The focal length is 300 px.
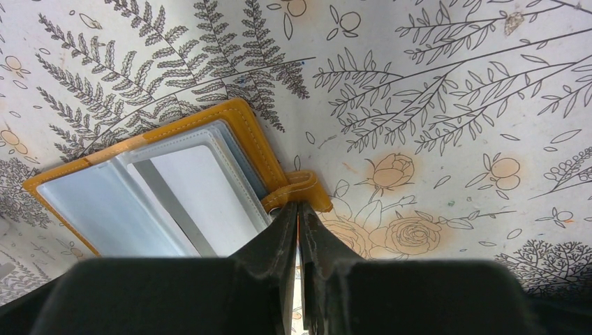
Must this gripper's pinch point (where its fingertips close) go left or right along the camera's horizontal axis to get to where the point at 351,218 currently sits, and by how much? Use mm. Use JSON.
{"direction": "right", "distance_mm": 27}

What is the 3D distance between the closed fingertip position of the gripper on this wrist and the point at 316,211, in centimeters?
1.0

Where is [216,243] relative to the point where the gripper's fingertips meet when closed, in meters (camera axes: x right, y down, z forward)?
(-0.044, 0.021, 0.014)

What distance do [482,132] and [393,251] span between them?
7.5cm

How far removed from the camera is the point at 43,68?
14.2cm

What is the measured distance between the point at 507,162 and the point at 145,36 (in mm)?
156

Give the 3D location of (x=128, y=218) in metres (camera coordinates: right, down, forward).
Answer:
(-0.100, 0.028, 0.176)

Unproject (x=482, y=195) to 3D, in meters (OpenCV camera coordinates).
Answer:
(0.081, 0.011, 0.131)

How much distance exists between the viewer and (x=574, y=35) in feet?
0.311

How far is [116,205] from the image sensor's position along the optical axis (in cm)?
17.2

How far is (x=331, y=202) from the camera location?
0.150 metres

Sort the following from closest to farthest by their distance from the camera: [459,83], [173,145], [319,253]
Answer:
[319,253] → [459,83] → [173,145]

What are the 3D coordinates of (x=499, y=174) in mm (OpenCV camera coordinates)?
(84, 1, 125)

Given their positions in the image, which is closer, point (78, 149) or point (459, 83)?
point (459, 83)

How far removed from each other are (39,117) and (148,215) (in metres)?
0.076

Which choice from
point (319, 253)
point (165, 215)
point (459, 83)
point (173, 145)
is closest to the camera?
point (319, 253)

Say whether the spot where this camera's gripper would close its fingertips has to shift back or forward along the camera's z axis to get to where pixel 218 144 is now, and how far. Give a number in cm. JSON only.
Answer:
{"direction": "back", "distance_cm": 2.3}

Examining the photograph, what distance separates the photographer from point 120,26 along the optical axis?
0.123m

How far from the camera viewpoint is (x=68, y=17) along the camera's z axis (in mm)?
126

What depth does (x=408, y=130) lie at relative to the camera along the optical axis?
122 millimetres

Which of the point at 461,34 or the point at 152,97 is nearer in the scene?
the point at 461,34

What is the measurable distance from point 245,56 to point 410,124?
71 millimetres

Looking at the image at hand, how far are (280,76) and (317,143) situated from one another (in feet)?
0.108

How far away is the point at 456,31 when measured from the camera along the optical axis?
100mm

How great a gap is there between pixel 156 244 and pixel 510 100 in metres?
0.194

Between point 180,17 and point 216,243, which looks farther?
point 216,243

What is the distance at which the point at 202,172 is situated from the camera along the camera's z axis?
0.447ft
